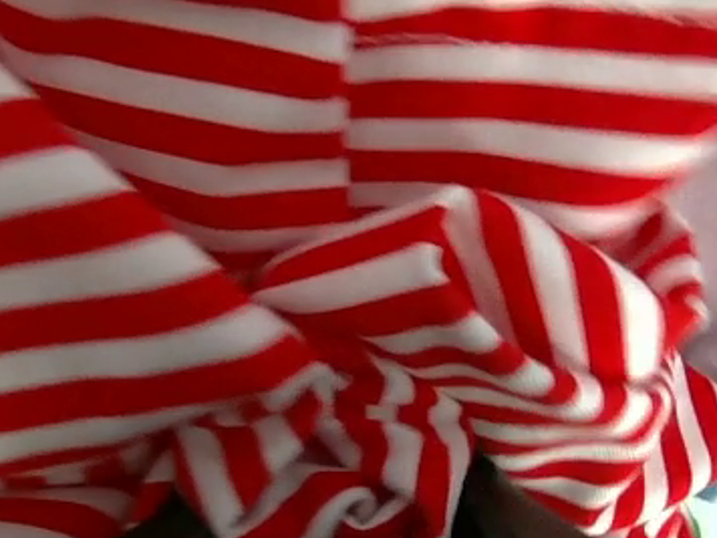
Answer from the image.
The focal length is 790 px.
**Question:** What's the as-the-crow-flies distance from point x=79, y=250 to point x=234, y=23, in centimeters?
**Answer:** about 3.5 centimeters

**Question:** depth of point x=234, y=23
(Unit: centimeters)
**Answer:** about 10.4 centimeters

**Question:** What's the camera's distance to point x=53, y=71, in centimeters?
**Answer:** about 10.6 centimeters

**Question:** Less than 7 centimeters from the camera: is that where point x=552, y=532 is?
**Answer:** no

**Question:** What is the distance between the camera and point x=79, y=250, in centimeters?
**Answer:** about 9.3 centimeters

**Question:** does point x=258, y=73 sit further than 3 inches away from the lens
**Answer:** yes

